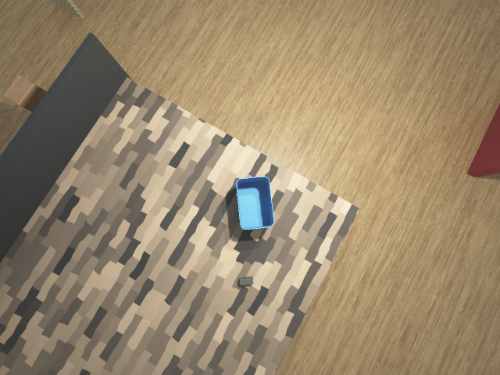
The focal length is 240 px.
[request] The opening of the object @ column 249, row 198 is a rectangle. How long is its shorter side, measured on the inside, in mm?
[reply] 123
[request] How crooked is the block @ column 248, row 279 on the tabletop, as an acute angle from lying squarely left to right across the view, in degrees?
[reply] 6
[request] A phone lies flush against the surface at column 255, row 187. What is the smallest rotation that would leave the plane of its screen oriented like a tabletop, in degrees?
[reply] 0
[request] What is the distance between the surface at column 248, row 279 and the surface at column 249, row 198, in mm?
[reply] 321
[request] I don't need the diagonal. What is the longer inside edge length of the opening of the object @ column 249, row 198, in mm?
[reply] 189
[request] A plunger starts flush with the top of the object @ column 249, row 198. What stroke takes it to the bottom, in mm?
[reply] 108
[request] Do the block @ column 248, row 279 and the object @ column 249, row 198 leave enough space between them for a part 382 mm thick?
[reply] No
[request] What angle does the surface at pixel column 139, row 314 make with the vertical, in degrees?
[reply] 90
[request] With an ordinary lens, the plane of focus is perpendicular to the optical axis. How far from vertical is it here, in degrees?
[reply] 83
